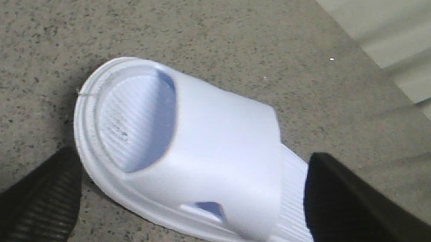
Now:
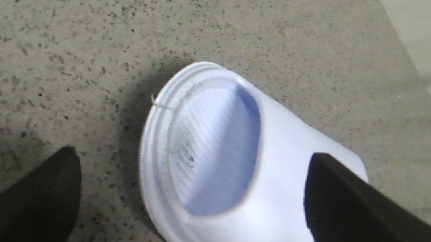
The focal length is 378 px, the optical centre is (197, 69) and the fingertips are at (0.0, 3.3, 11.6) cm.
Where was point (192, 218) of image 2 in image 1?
[127, 175]
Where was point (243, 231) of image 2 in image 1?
[171, 177]
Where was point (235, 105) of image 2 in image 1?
[160, 88]
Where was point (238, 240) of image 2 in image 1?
[169, 184]
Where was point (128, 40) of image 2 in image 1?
[54, 53]
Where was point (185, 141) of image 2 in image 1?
[116, 120]
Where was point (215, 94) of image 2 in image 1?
[138, 81]
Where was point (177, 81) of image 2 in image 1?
[97, 74]
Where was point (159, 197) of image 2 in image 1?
[97, 163]
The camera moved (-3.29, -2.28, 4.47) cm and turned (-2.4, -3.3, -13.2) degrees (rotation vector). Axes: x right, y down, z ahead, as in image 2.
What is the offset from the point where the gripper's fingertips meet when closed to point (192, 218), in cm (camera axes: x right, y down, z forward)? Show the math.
Match in image 1: (127, 175)
Lens distortion: small
With the camera's turn undone = (127, 175) rotated by (2.4, 3.3, 13.2) degrees = (130, 141)
Shift in y = 141 - 218 = -77 px
Pixels from centre = 141 - 69 = 72 px
Depth = (focal length · move down - pixels from centre · move ahead) / shift = (378 · (-2.28) - 72 · 4.47) / (-77) = (-861.84 - 321.84) / (-77) = -1183.68 / (-77) = 15.4 cm
Right of the camera = (x - centre x) · depth / focal length = (192 - 197) · 15.4 / 378 = -0.2 cm
Down from the camera = (y - centre y) · depth / focal length = (218 - 69) · 15.4 / 378 = 6.1 cm
Offset = (right, down, depth) - fingertips = (-0.2, 6.1, 15.4) - (0.0, 3.3, 11.6) = (-0.2, 2.8, 3.8) cm
Would closing now pinch that exact spot? no
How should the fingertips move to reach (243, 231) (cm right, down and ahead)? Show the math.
Match in image 1: (171, 177)
Lens distortion: small
With the camera's turn undone = (171, 177) rotated by (2.4, 3.3, 13.2) degrees = (171, 154)
Shift in y = 154 - 231 = -77 px
Pixels from centre = 154 - 69 = 85 px
Depth = (focal length · move down - pixels from centre · move ahead) / shift = (378 · (-2.28) - 85 · 4.47) / (-77) = (-861.84 - 379.95) / (-77) = -1241.79 / (-77) = 16.1 cm
Right of the camera = (x - centre x) · depth / focal length = (243 - 197) · 16.1 / 378 = 2.0 cm
Down from the camera = (y - centre y) · depth / focal length = (231 - 69) · 16.1 / 378 = 6.9 cm
Offset = (right, down, depth) - fingertips = (2.0, 6.9, 16.1) - (0.0, 3.3, 11.6) = (2.0, 3.6, 4.5) cm
Would closing now pinch that exact spot? no
